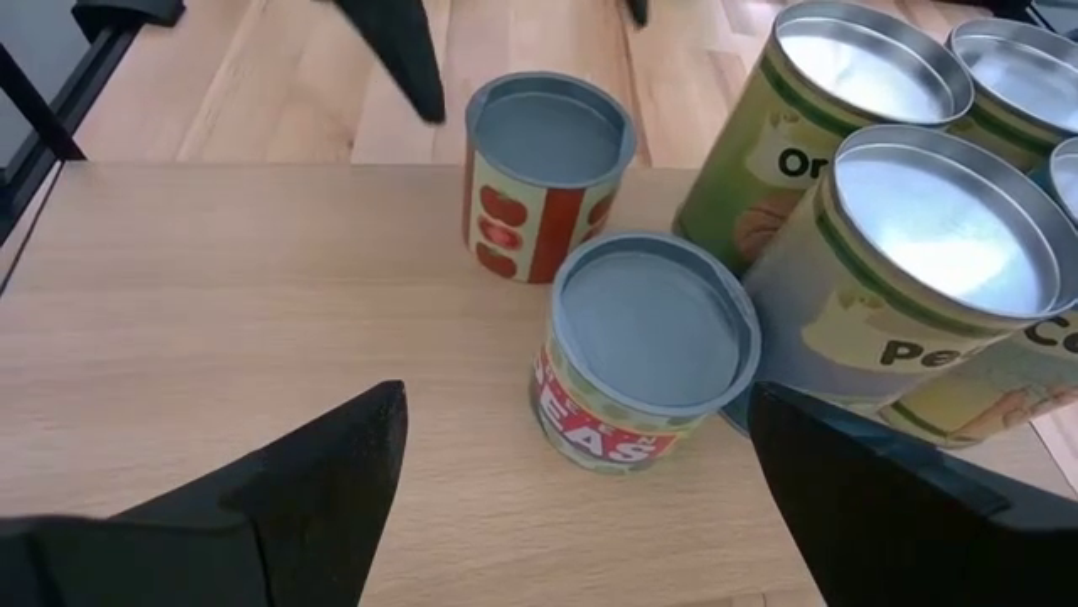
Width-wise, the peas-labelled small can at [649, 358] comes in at 6 cm.
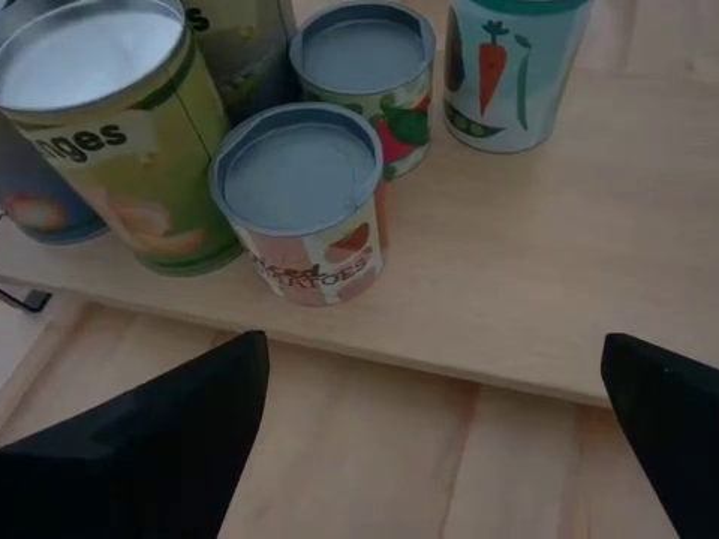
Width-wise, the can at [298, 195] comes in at 6 cm.
